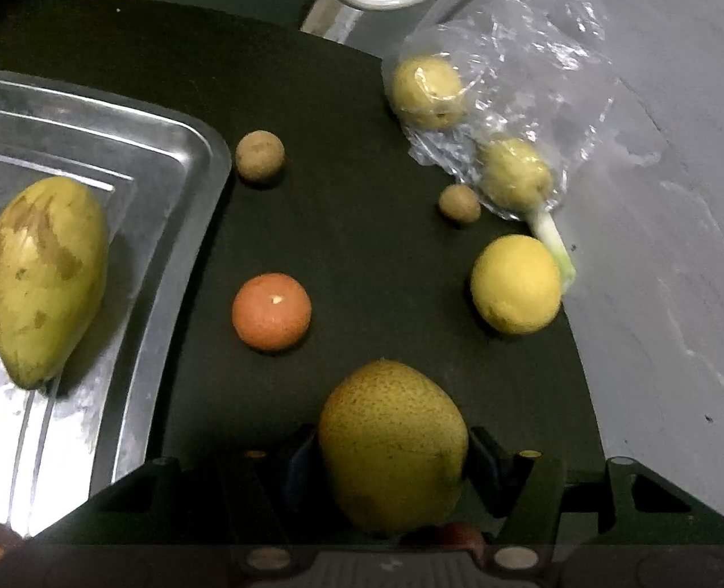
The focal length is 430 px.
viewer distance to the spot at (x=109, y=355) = 14.7cm
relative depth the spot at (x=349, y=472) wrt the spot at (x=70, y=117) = -5.1cm
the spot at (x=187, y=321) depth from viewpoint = 17.2cm
